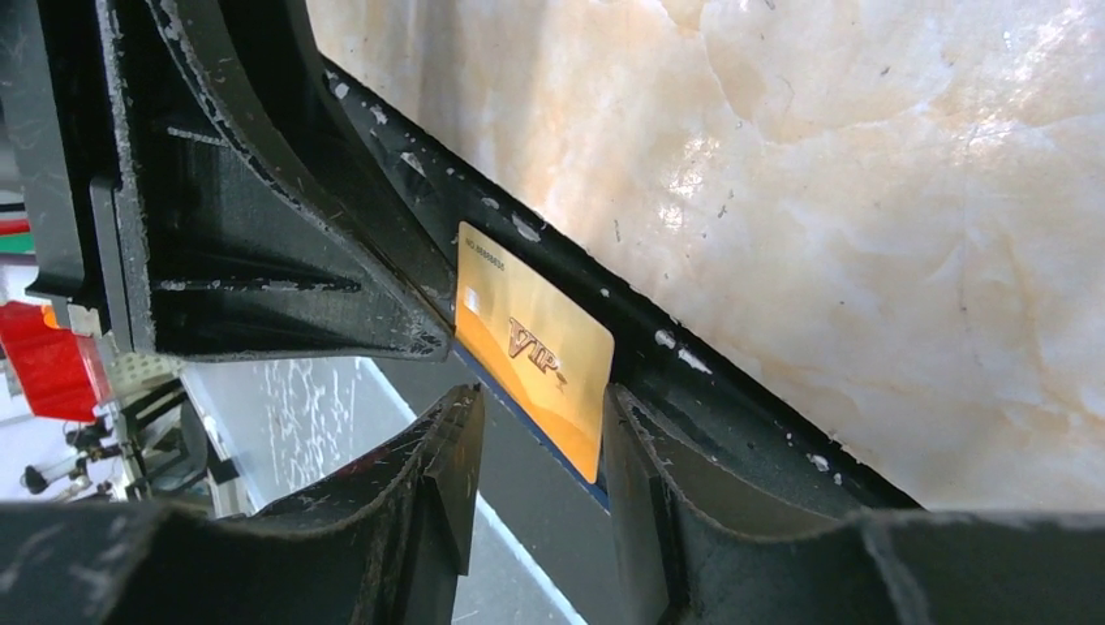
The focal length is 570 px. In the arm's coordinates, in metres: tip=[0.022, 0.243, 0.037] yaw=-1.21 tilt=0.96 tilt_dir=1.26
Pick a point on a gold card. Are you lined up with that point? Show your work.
Gold card: at (527, 332)
Where the gripper would land if lowered vertically: (585, 375)
Error right in the image ≈ -0.028 m
Error up in the image ≈ 0.004 m
Image right, in the arm's axes = (cos(yaw), sin(yaw)) = (cos(-1.21), sin(-1.21)) = (0.353, -0.936)
Image up, in the arm's axes = (-sin(yaw), cos(yaw)) = (0.936, 0.353)
Move = error right × image right + error up × image up = -0.028 × (0.353, -0.936) + 0.004 × (0.936, 0.353) = (-0.006, 0.028) m
Target = tip + move = (0.022, 0.243) + (-0.006, 0.028) = (0.016, 0.271) m
Distance to move = √((-0.006)² + 0.028²) = 0.029 m
Lined up (within 0.02 m)? 0.029 ≥ 0.02, so no
